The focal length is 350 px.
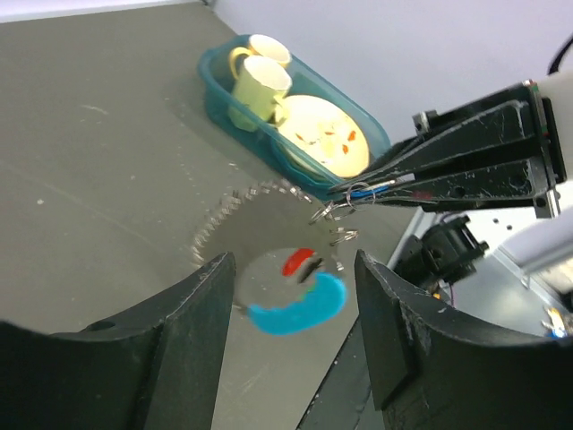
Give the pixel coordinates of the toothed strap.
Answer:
(231, 211)

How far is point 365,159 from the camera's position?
674 millimetres

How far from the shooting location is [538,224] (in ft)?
2.49

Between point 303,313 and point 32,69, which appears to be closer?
point 303,313

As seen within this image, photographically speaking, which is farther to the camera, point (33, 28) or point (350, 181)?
point (33, 28)

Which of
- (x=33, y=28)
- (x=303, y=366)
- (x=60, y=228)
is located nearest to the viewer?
(x=60, y=228)

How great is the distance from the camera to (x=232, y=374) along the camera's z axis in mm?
402

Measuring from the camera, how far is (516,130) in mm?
184

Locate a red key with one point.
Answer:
[298,262]

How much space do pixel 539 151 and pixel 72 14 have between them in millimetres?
743

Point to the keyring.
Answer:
(361,197)

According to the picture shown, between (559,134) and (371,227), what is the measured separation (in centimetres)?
47.5

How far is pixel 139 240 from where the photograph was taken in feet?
1.44

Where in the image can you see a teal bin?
(218, 82)

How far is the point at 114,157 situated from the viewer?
0.49 m

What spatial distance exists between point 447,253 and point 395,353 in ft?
1.54

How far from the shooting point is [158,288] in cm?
41.8

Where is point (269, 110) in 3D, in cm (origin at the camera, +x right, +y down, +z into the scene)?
(-3.6, -17.8, 59.3)

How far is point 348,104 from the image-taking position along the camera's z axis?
718mm

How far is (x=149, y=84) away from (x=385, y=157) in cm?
49.8

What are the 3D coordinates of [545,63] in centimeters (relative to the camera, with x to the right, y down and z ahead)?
(44.9, -26.9, 61.0)
